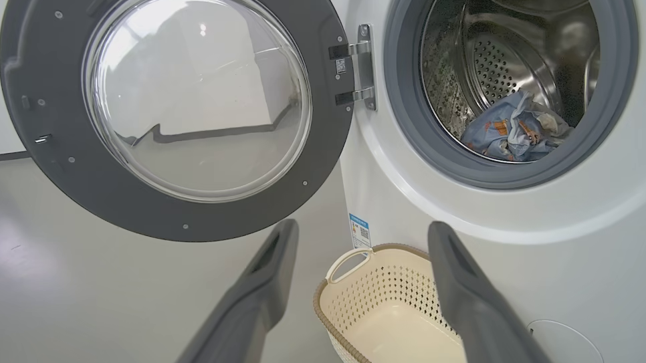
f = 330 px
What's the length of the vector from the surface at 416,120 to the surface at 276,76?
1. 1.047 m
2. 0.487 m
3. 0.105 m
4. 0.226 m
4. 0.226 m
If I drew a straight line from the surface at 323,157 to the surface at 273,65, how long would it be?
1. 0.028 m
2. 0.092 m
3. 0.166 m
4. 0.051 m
3. 0.166 m
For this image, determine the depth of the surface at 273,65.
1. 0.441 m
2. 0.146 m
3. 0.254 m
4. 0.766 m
1. 0.441 m
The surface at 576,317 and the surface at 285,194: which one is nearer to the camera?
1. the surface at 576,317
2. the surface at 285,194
1. the surface at 576,317
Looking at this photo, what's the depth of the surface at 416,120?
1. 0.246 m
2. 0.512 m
2. 0.512 m
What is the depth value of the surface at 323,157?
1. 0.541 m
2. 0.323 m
1. 0.541 m
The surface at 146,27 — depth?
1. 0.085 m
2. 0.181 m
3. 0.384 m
3. 0.384 m
